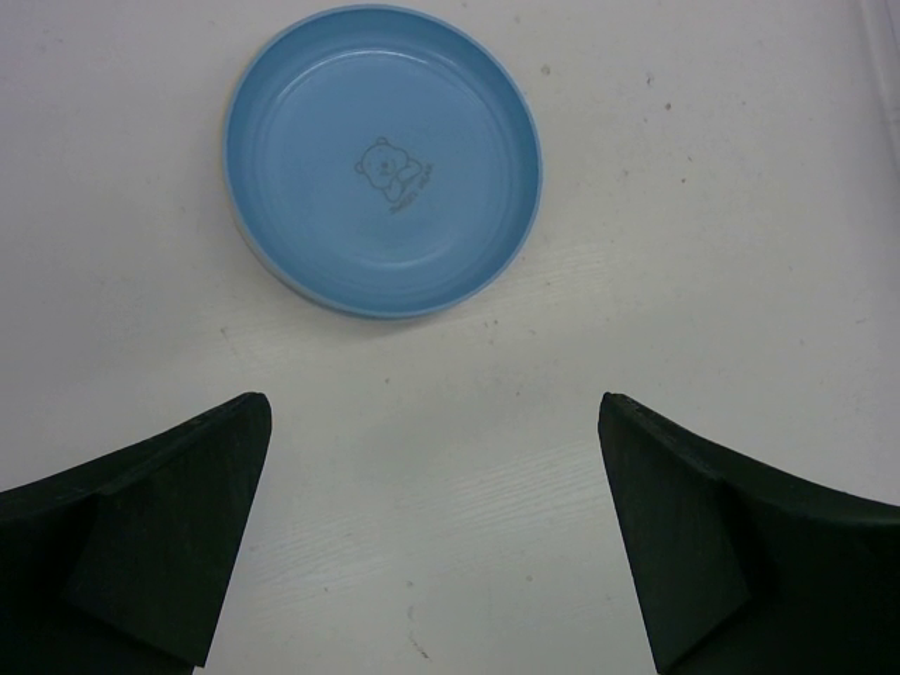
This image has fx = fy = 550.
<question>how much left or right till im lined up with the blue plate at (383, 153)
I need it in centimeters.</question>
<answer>left 4.3cm</answer>
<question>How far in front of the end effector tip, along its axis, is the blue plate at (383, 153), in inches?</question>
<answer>10.4in</answer>
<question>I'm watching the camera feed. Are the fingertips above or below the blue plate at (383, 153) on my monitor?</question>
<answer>below</answer>
